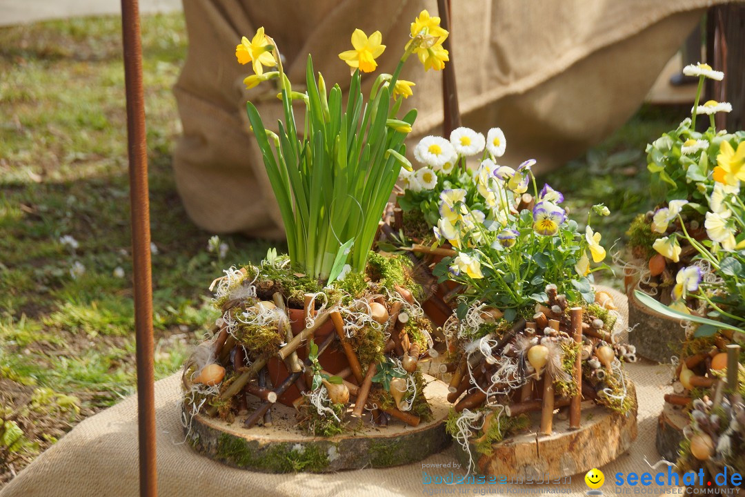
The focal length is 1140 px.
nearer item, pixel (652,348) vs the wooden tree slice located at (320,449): The wooden tree slice located at (320,449)
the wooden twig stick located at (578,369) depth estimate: 990 millimeters
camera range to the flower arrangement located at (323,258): 1066 millimeters
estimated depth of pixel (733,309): 985 millimeters
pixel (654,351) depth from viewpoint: 1200 millimeters
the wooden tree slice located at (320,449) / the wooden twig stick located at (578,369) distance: 236 millimeters
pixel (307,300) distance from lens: 1018 millimeters
